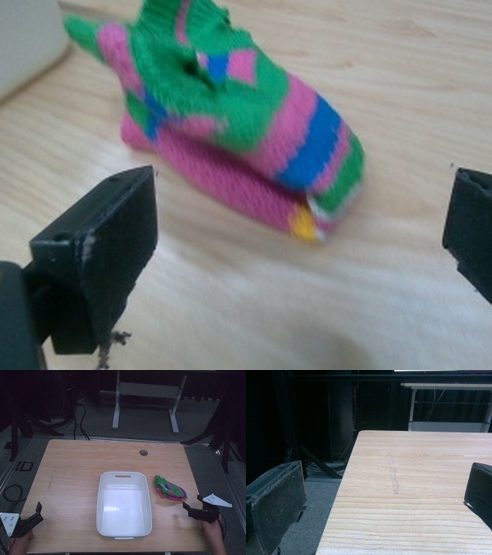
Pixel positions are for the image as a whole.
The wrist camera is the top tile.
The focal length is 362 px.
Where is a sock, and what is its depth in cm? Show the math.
Location: (234, 121)
Endpoints: (117, 23), (335, 220)
Apparent size = sqrt((335 - 117)^2 + (220 - 23)^2) = 294 px
Physical size: about 11.2 cm
Depth = focal length * physical size / apparent size = 362 * 11.2 / 294 = 13.8 cm
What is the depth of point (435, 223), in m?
0.163
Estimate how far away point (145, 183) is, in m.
0.089
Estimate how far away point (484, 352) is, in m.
0.128
